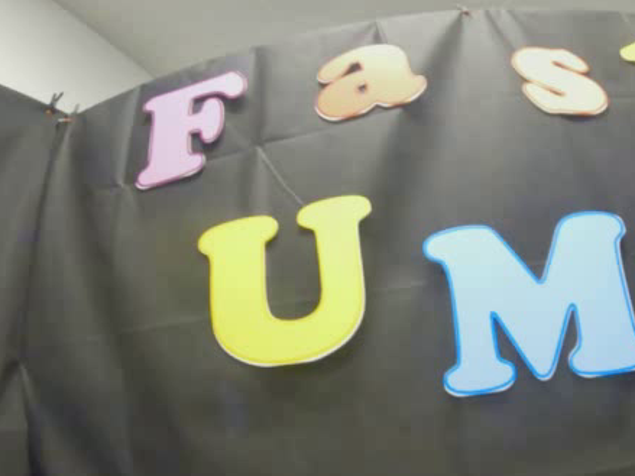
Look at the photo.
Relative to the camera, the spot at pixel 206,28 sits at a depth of 94.2 inches.
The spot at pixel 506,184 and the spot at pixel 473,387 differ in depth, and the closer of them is the spot at pixel 473,387.
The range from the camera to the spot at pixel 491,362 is 27.7 inches.
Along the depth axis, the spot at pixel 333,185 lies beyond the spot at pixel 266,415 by 6.3 inches.
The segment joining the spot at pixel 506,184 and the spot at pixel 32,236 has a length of 45.8 inches.
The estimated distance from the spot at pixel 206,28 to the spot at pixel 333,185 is 81.5 inches.
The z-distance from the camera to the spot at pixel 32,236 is 43.5 inches.
